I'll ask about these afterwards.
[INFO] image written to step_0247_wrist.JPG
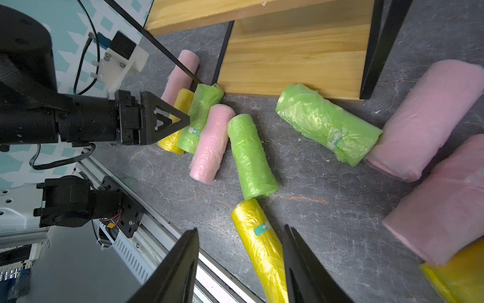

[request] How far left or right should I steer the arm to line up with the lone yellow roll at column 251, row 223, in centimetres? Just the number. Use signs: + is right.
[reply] 1.8
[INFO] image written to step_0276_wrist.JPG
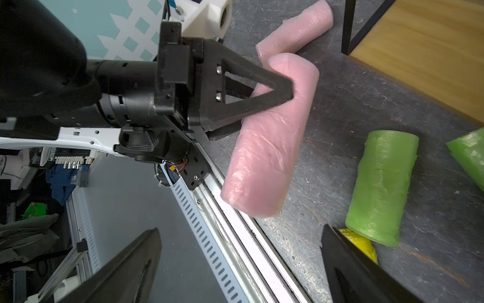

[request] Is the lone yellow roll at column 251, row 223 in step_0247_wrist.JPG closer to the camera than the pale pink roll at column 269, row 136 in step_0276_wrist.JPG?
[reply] no
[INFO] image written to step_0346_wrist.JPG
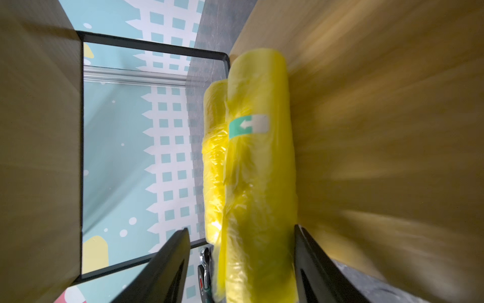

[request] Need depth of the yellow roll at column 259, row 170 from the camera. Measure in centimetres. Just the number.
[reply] 9.1
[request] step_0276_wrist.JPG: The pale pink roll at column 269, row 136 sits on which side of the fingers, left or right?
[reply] right
